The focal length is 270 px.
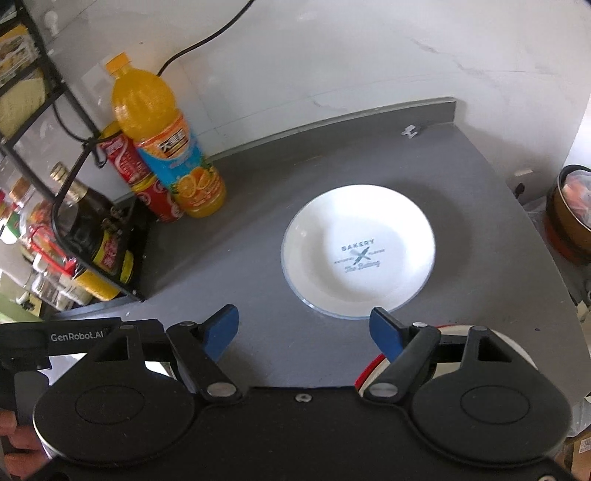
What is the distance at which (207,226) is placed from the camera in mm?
417

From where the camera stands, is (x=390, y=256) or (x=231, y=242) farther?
(x=231, y=242)

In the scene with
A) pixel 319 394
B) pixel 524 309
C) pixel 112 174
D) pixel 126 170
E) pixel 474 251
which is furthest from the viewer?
pixel 112 174

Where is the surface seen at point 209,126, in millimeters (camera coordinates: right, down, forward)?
(-148, -188, 388)

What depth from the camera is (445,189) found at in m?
0.35

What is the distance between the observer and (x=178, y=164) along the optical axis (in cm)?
33.3

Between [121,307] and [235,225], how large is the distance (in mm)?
243

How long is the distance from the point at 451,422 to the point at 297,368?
25.4 centimetres

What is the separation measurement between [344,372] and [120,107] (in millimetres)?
401

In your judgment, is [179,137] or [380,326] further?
[179,137]

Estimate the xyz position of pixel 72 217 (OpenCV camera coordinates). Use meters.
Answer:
(-0.316, -0.038, 0.274)

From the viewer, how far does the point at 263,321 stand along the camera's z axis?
1.025 feet

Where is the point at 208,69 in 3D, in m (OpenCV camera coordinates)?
(-0.133, -0.246, 0.310)

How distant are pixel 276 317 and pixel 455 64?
489 mm

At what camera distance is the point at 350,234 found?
0.34m

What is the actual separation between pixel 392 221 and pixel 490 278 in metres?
0.14

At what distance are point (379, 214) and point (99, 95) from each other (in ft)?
1.48

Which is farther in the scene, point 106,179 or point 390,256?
point 106,179

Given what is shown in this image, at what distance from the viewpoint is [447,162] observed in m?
0.38

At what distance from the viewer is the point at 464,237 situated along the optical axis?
0.31m

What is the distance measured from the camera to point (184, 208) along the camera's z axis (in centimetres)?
40.5

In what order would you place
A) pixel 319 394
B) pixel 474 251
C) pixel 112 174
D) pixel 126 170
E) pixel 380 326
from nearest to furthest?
pixel 319 394 → pixel 380 326 → pixel 474 251 → pixel 126 170 → pixel 112 174

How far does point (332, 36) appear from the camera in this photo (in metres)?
0.30
